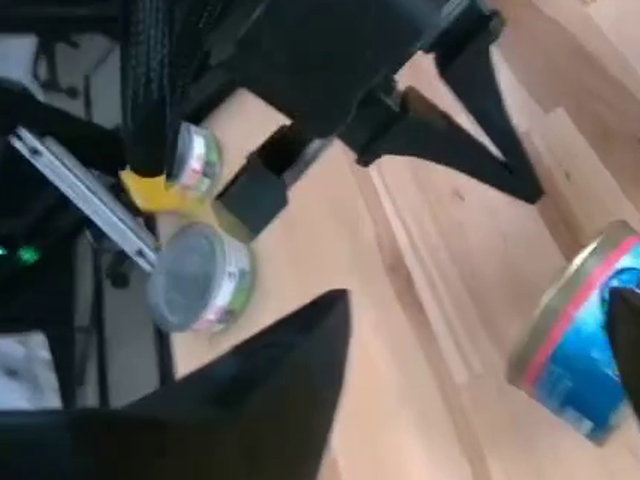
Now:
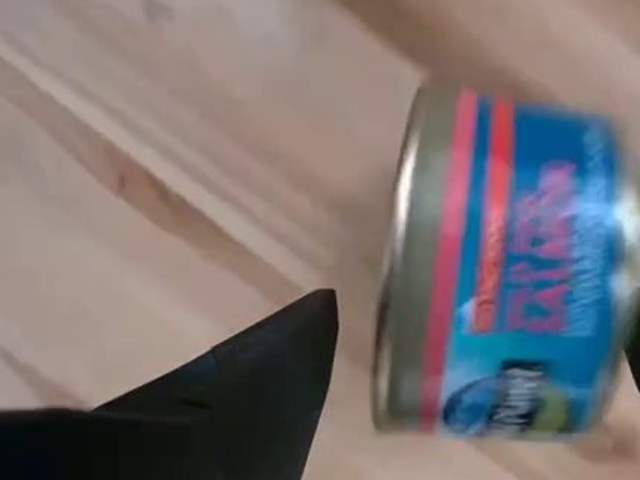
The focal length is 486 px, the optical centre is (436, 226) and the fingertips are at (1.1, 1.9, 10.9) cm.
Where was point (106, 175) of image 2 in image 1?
[387, 260]
